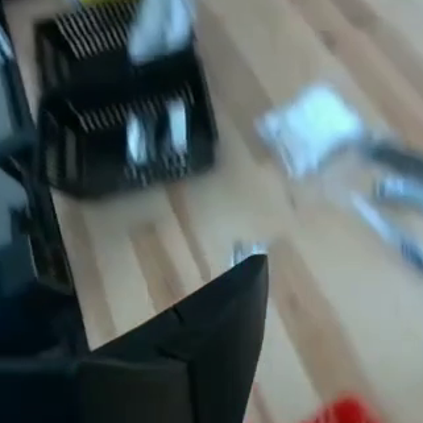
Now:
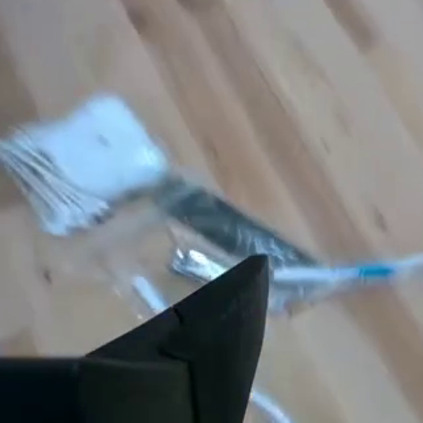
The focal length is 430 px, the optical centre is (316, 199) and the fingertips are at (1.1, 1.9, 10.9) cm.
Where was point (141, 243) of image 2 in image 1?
[353, 177]
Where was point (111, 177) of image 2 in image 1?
[328, 134]
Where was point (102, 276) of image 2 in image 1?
[330, 199]
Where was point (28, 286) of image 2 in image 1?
[282, 208]
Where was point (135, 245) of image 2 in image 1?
[349, 179]
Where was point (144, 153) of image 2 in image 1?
[345, 120]
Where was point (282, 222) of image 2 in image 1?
out of view
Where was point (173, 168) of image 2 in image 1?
[365, 126]
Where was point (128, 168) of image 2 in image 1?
[336, 130]
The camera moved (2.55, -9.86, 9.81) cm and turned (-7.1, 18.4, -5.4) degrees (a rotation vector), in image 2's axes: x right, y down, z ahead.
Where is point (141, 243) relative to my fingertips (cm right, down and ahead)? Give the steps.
Same point in image 1: (353, 177)
Lens distortion: small
Corrected for the turn = (353, 177) rotated by (7.1, -18.4, 5.4) degrees = (217, 118)
Shift in y = 118 − 243 = -125 px
Pixels from centre = 118 − 199 = -81 px
Depth = (focal length × move down − pixels from centre × move ahead) / shift = (430 × (-9.86) − (-81) × 9.81) / (-125) = (-4239.8 − (-794.61)) / (-125) = -3445.19 / (-125) = 27.6 cm
Right of the camera = (x − centre x) × depth / focal length = (141 − 316) × 27.6 / 430 = -11.2 cm
Down from the camera = (y − centre y) × depth / focal length = (243 − 199) × 27.6 / 430 = 2.8 cm
From the fingertips = (right, down, depth) − fingertips = (-11.2, 2.8, 27.6) − (1.1, 1.9, 10.9) = (-12.3, 0.9, 16.7) cm
Would closing now pinch that exact spot? no
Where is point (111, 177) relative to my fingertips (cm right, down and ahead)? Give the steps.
Same point in image 1: (328, 134)
Lens distortion: small
Corrected for the turn = (328, 134) rotated by (7.1, -18.4, 5.4) degrees = (194, 68)
Shift in y = 68 − 177 = -109 px
Pixels from centre = 68 − 199 = -131 px
Depth = (focal length × move down − pixels from centre × move ahead) / shift = (430 × (-9.86) − (-131) × 9.81) / (-109) = (-4239.8 − (-1285.11)) / (-109) = -2954.69 / (-109) = 27.1 cm
Right of the camera = (x − centre x) × depth / focal length = (111 − 316) × 27.1 / 430 = -12.9 cm
Down from the camera = (y − centre y) × depth / focal length = (177 − 199) × 27.1 / 430 = -1.4 cm
From the fingertips = (right, down, depth) − fingertips = (-12.9, -1.4, 27.1) − (1.1, 1.9, 10.9) = (-14.0, -3.3, 16.2) cm
Would closing now pinch that exact spot? no
